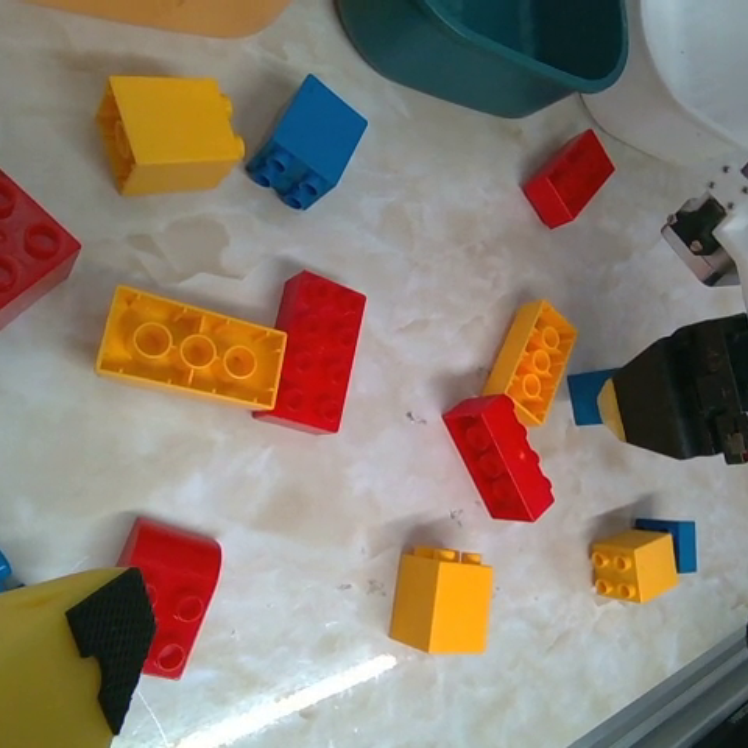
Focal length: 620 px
Operator: Turn this picture through a full turn: is the orange lego near [633, 561] then on the left or right of it?
Robot: right
Operator: Should the camera pan right to bring the red lego near [16, 253] to the centre of the shot?
Robot: no
Operator: To drop the dark teal container near [505, 58] out of the shot soonest, which way should the camera pan, right or left?
Robot: left
Operator: With image rows numbered from the top starting at zero, is the row number of the red lego near [16, 253] larger than that of the orange lego near [633, 561]?
Robot: no
Operator: A curtain is raised over the photo from its bottom edge. Which of the orange lego near [633, 561] or the red lego near [16, 253] gets covered first?
Robot: the orange lego
Operator: To centre the dark teal container near [505, 58], which direction would be counterproductive to pan, right or left?
Robot: left
